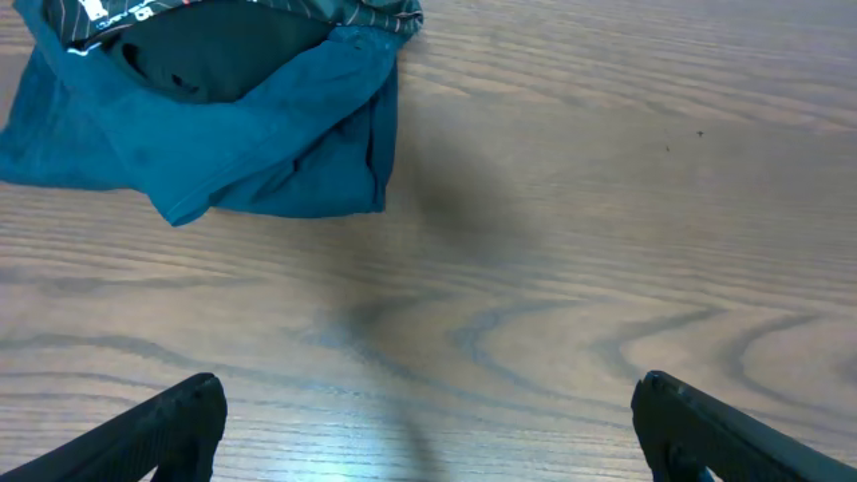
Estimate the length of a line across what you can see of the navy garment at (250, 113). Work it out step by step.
Physical size ≈ 31.0 cm
Edges: (10, 113), (397, 113)
Size in pixels = 397 − 10 = 387 px
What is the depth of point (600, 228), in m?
0.360
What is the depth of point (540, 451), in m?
0.303
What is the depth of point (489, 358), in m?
0.321
